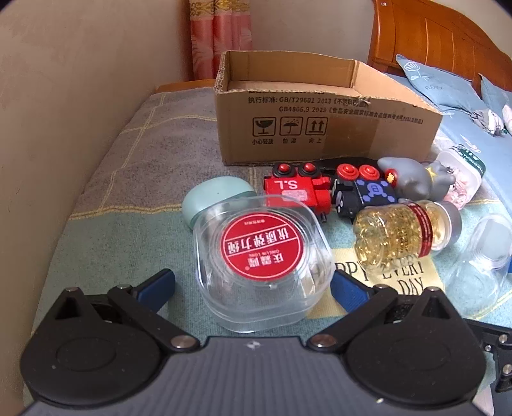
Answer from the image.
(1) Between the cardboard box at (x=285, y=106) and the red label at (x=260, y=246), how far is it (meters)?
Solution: 0.124 meters.
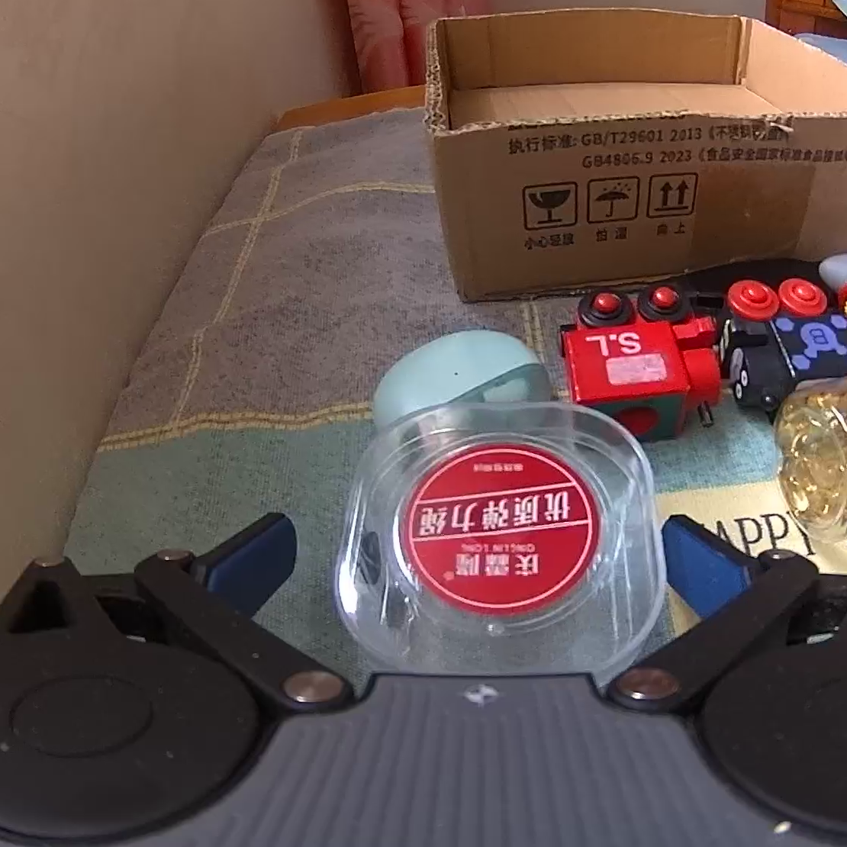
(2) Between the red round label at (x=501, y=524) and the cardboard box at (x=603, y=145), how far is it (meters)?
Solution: 0.135 meters.
